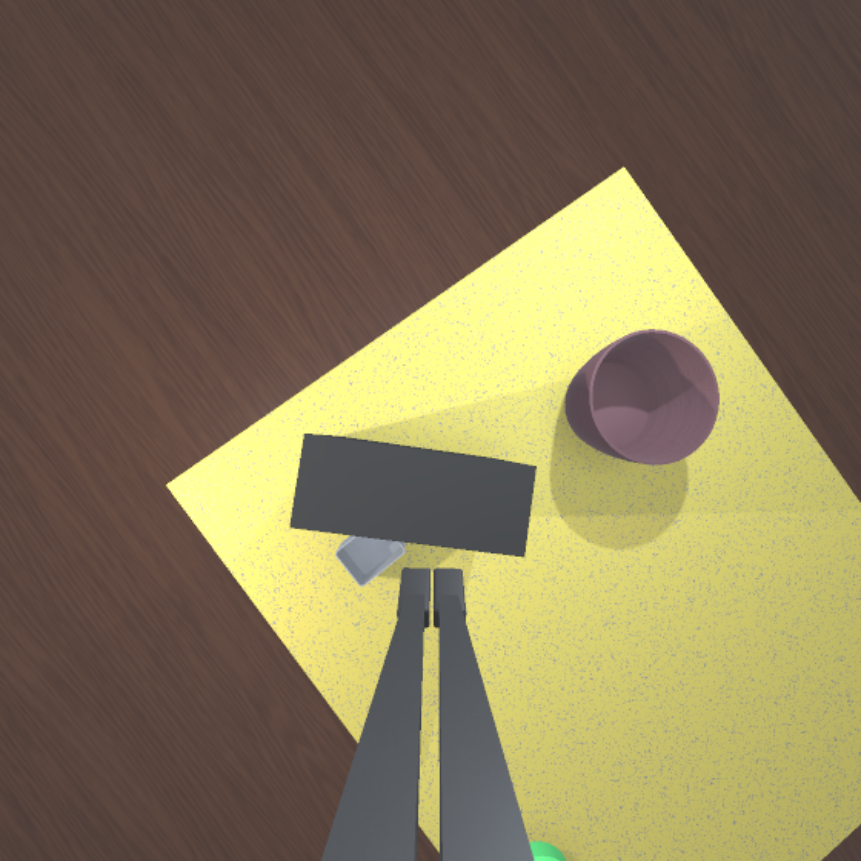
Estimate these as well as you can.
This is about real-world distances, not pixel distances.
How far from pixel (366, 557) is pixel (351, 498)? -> 192 millimeters.
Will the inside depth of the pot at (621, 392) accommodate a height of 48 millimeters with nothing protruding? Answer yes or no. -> Yes.
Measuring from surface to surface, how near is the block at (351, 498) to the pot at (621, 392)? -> 100 millimeters.
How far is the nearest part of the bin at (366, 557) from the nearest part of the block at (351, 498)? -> 10 millimeters.
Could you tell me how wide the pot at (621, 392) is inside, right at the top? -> 143 millimeters.
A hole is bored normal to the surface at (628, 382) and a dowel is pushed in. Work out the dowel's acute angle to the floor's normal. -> 1°.
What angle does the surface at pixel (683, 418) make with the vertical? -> 8°.
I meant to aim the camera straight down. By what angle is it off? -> 4°.
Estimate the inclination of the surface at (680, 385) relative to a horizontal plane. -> 82°.
